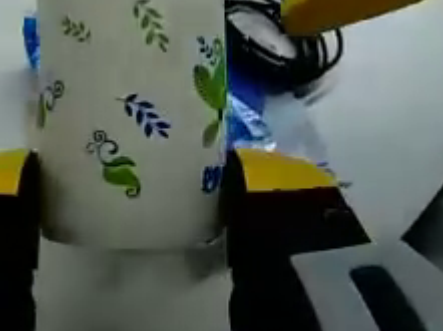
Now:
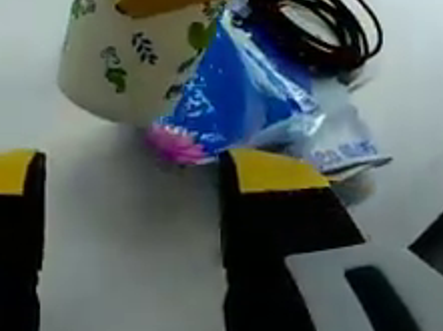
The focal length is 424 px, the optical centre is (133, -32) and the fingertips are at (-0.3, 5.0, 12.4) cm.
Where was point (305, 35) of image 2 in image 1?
[255, 46]
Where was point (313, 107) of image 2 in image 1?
[264, 130]
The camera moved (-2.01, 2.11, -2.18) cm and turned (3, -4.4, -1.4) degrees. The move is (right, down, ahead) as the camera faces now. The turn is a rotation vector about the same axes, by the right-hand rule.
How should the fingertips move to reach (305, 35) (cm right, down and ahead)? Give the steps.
In image 1: (255, 46)
Lens distortion: noticeable, but triangulation still works here
Without the rotation = (255, 46) rotated by (-3, 4.4, 1.4) degrees = (290, 75)
Disparity in y = 75 − 35 = 40 px
Pixels from centre = 75 − (-32) = 107 px
Depth = (focal length × move down − pixels from centre × move ahead) ÷ disparity = (424 × 2.11 − 107 × (-2.18)) ÷ 40 = (894.64 − (-233.26)) ÷ 40 = 1127.9 ÷ 40 = 28.2 cm
Right of the camera ≈ 12.2 cm
Down from the camera ≈ 4.7 cm
Offset = (right, down, depth) − fingertips = (12.2, 4.7, 28.2) − (-0.3, 5.0, 12.4) = (12.5, -0.3, 15.8) cm
Is that point where the fingertips would close? no
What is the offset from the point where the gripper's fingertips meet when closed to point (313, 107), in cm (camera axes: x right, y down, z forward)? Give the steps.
In image 1: (264, 130)
Lens distortion: noticeable, but triangulation still works here
Without the rotation = (264, 130) rotated by (-3, 4.4, 1.4) degrees = (299, 165)
Disparity in y = 165 − 107 = 58 px
Pixels from centre = 165 − (-32) = 197 px
Depth = (focal length × move down − pixels from centre × move ahead) ÷ disparity = (424 × 2.11 − 197 × (-2.18)) ÷ 58 = (894.64 − (-429.46)) ÷ 58 = 1324.1 ÷ 58 = 22.8 cm
Right of the camera ≈ 10.8 cm
Down from the camera ≈ 8.3 cm
Offset = (right, down, depth) − fingertips = (10.8, 8.3, 22.8) − (-0.3, 5.0, 12.4) = (11.1, 3.3, 10.4) cm
Is that point where the fingertips would close? no
